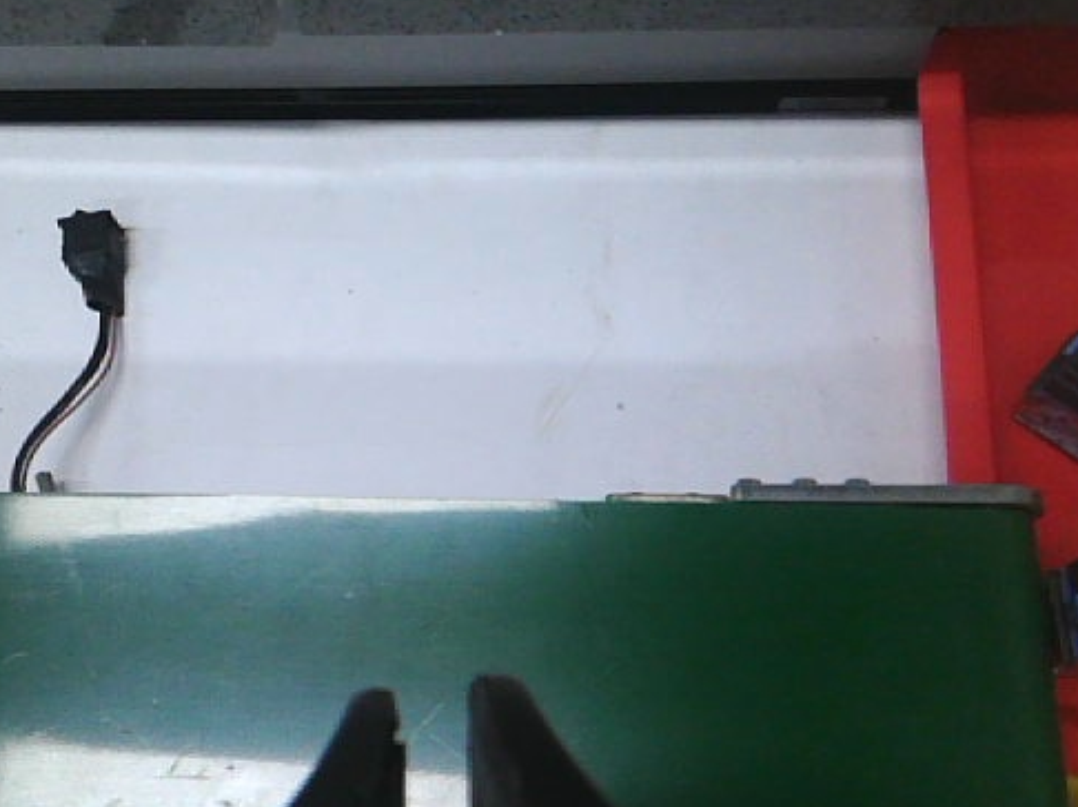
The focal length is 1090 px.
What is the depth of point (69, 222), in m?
0.407
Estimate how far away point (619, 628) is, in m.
0.284
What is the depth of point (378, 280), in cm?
40.1
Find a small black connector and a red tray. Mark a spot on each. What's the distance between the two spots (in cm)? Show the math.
Small black connector: pixel (94, 240), depth ~ 40.4 cm
Red tray: pixel (1030, 109), depth ~ 38.5 cm
Difference in the image plane ~ 33.6 cm
Depth difference = 40.4 - 38.5 = 1.9 cm
Distance = sqrt(difference in the image plane**2 + depth difference**2) = sqrt(33.6**2 + 1.9**2) = 33.7 cm
